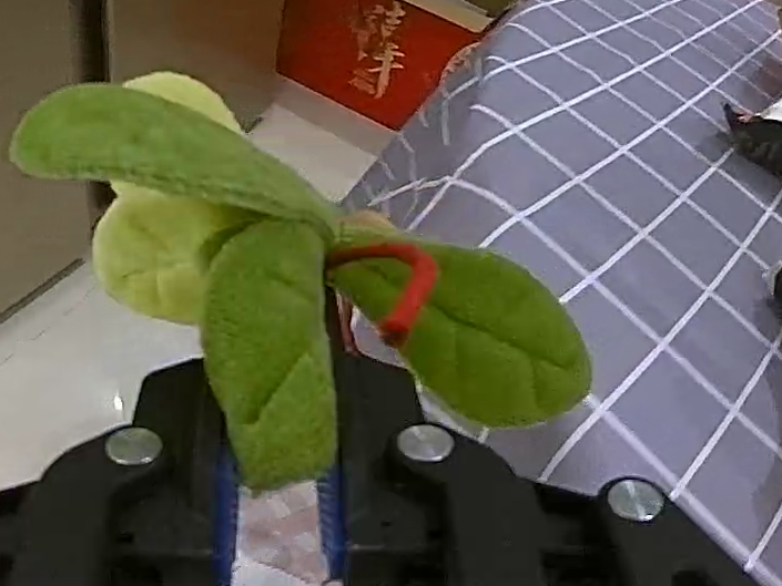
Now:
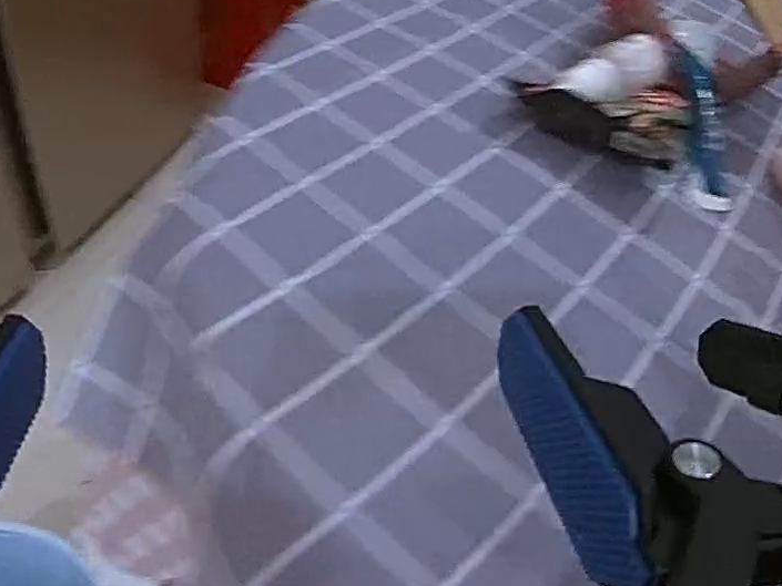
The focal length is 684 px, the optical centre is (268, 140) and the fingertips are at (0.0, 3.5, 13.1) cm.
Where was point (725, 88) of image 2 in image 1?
out of view
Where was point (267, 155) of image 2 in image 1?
[540, 150]
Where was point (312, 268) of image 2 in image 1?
[606, 261]
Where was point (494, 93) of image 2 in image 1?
[701, 117]
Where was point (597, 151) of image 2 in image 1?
out of view
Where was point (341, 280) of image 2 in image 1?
[629, 275]
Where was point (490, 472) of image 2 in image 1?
[778, 453]
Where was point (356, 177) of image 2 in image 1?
[615, 181]
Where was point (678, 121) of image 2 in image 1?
out of view
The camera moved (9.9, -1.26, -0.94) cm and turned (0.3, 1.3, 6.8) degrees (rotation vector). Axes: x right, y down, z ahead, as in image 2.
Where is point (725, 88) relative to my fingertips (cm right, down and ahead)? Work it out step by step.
Same point in image 1: out of view, so can't triangulate
Depth ≈ 27.3 cm
Right of the camera ≈ 21.8 cm
Down from the camera ≈ -2.5 cm
Offset = (right, down, depth) - fingertips = (21.8, -2.5, 27.3) - (0.0, 3.5, 13.1) = (21.8, -6.0, 14.2) cm
Would the fingertips close on that exact spot? no
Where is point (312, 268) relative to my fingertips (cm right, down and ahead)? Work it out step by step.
Same point in image 1: (606, 261)
Lens distortion: too large to triangulate
Depth ≈ 21.9 cm
Right of the camera = (x - centre x) × depth / focal length = (312 - 268) × 21.9 / 684 = 1.4 cm
Down from the camera = (y - centre y) × depth / focal length = (268 - 140) × 21.9 / 684 = 4.1 cm
Offset = (right, down, depth) - fingertips = (1.4, 4.1, 21.9) - (0.0, 3.5, 13.1) = (1.4, 0.6, 8.8) cm
Would the fingertips close on that exact spot? no
